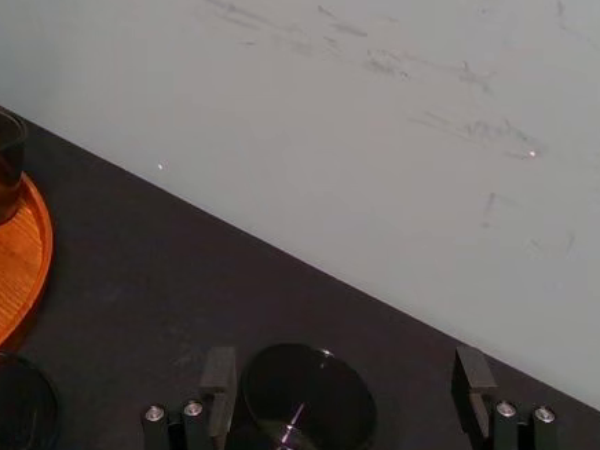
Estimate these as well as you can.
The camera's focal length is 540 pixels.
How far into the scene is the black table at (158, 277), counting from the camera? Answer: Relative to the camera, the black table at (158, 277) sits at a depth of 37.2 cm.
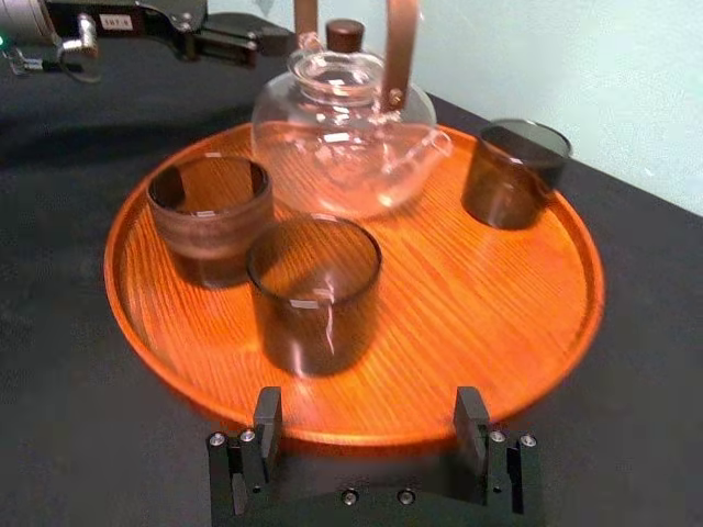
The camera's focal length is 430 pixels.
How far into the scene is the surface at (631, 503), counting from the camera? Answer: Relative to the camera, the surface at (631, 503) sits at a depth of 19.1 cm.
